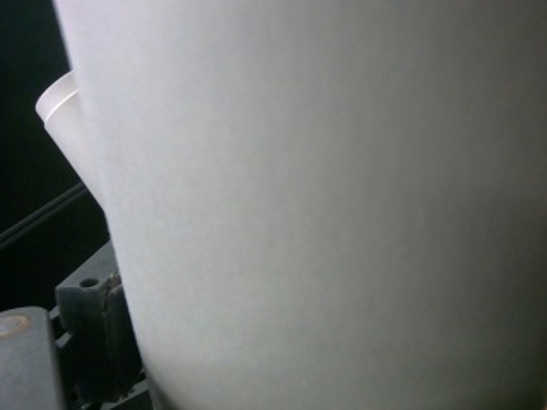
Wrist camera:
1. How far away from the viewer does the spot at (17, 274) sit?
116.7 cm
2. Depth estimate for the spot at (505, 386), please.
6.0 cm
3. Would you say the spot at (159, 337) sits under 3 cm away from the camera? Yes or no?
no
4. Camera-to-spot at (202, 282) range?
5.6 cm
